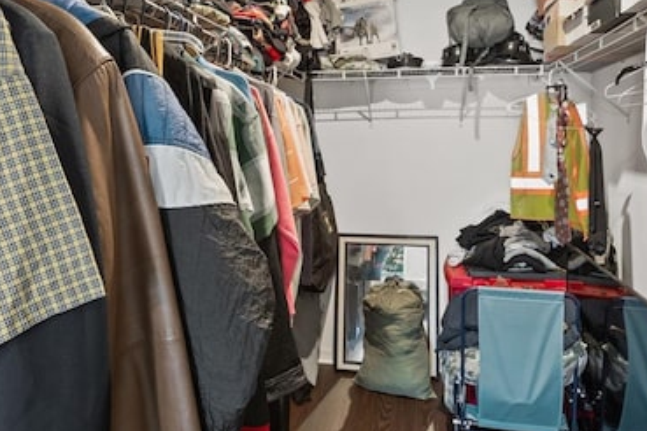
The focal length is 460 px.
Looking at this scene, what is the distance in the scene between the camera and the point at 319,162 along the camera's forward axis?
224 centimetres

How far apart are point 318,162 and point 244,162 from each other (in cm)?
114

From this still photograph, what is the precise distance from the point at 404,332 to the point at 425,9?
6.19ft

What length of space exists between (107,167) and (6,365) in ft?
0.83

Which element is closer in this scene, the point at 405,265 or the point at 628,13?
the point at 628,13

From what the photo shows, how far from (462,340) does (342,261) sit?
0.97 metres

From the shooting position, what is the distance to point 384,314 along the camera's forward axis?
2.51 metres

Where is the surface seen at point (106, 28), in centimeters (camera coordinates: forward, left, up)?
(72, 36, 31)

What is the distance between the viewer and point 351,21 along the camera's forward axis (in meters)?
2.65

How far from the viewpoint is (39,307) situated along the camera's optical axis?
0.50 meters

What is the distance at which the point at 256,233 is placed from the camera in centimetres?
108

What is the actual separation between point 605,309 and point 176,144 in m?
1.79

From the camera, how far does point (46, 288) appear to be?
0.50 meters

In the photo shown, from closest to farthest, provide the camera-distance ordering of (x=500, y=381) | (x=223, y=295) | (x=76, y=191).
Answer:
1. (x=76, y=191)
2. (x=223, y=295)
3. (x=500, y=381)

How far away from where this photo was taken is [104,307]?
0.55 meters

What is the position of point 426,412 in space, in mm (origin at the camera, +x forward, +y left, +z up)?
(2458, -525, -973)

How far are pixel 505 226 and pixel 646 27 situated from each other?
132 centimetres

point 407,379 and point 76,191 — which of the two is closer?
point 76,191

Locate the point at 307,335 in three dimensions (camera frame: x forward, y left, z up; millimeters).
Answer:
(2458, 80, -599)

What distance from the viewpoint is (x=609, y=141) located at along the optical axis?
205 centimetres

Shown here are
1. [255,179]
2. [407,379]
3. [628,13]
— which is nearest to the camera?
[255,179]

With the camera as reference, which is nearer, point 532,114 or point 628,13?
point 628,13

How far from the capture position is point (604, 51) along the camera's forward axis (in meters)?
1.66
